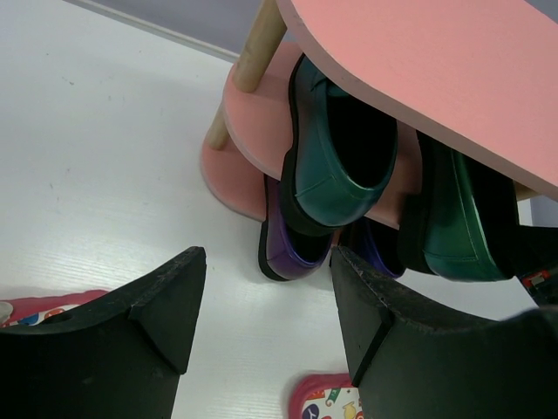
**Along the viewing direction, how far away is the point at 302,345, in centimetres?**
52.8 cm

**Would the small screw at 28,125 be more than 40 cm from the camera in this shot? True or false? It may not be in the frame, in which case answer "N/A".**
N/A

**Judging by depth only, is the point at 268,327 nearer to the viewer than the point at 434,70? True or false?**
false

